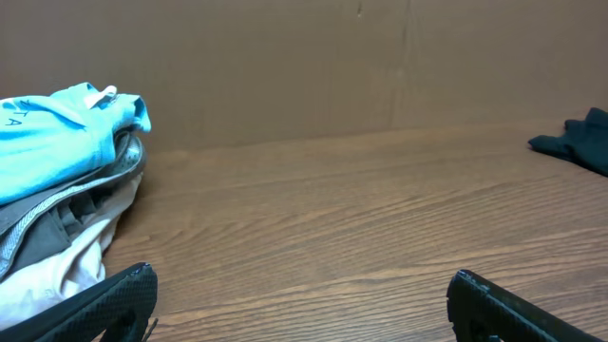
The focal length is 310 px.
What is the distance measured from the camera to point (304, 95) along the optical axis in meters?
0.599

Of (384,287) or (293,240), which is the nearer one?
(384,287)

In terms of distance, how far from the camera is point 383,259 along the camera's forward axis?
34.3cm

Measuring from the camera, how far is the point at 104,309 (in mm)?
71

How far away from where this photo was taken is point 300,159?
22.18 inches

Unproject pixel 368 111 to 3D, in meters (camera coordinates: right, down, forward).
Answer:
(0.133, -0.127, 0.653)

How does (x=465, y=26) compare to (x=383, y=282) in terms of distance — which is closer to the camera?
(x=383, y=282)

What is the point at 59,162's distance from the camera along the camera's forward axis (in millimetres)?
308

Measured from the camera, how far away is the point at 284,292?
305mm

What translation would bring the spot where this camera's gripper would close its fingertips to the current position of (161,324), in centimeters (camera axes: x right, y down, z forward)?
(-12.6, 10.2, 17.7)

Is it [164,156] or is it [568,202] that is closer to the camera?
[568,202]

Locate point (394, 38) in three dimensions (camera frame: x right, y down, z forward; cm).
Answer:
(17.1, -25.5, 58.8)

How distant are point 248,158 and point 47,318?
20.15 inches

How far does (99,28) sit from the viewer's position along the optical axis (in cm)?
46.1

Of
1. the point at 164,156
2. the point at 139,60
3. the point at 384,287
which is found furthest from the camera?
the point at 164,156

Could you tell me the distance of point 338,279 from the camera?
318mm

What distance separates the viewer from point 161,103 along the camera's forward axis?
54.0 cm

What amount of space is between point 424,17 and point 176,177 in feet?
1.760

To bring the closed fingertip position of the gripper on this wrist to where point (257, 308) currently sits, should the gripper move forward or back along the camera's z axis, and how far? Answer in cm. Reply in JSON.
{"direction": "forward", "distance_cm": 19.3}

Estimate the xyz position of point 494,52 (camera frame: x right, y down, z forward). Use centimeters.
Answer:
(40.7, -25.6, 65.7)

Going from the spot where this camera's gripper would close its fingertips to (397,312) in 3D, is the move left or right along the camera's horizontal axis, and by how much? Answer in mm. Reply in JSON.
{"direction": "right", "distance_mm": 87}

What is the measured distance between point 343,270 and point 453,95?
1.758 feet

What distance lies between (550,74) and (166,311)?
90.6 centimetres

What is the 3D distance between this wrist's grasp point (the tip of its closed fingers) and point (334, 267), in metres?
0.251

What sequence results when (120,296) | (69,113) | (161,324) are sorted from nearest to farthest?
(120,296)
(161,324)
(69,113)

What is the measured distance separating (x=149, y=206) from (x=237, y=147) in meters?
0.216

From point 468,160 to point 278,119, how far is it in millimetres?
364
